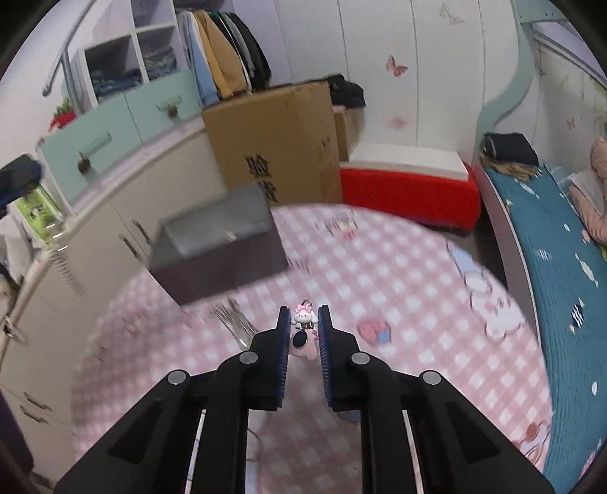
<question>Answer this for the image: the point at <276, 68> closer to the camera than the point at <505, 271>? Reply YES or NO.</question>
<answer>NO</answer>
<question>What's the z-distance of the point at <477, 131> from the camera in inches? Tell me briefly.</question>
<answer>Estimated at 36.9 in.</answer>
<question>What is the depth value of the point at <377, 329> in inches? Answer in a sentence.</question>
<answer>It's about 7.6 in away.</answer>
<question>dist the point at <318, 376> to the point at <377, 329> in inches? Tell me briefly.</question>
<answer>About 2.6 in apart.</answer>
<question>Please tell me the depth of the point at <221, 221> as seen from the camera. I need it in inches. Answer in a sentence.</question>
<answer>It's 11.6 in away.</answer>
